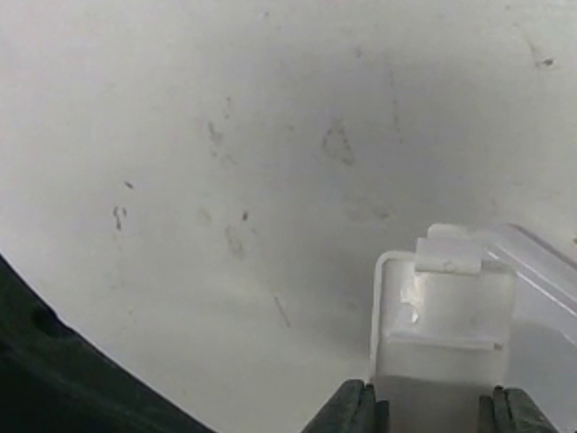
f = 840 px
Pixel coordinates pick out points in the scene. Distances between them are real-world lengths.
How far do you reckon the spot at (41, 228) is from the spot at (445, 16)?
Roughly 214 millimetres.
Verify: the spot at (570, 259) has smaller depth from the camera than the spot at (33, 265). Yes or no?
Yes.
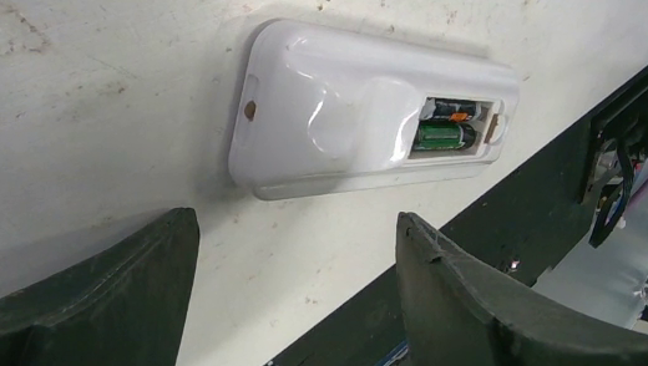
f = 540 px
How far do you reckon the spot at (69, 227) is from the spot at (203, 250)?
Roughly 43 millimetres.
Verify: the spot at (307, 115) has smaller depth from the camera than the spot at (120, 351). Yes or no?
No.
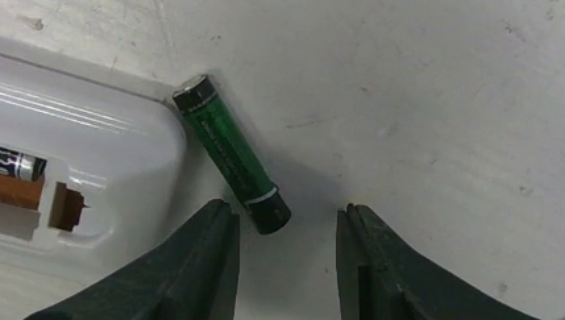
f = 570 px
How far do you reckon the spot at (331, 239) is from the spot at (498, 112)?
Roughly 56 millimetres.
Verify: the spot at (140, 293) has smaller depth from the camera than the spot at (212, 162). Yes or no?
Yes.
